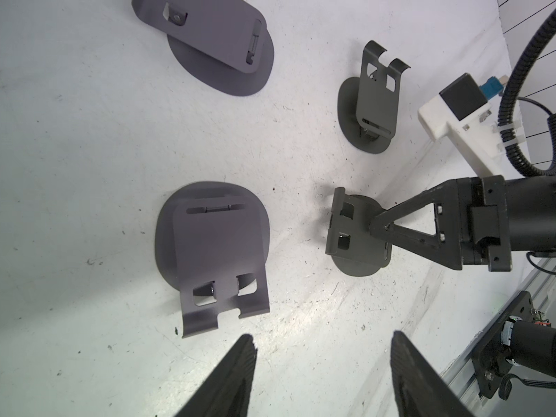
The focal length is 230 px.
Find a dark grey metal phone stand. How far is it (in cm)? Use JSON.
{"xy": [367, 101], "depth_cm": 24.7}
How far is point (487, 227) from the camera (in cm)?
16.9
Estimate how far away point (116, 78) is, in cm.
15.8
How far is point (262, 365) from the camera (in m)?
0.192
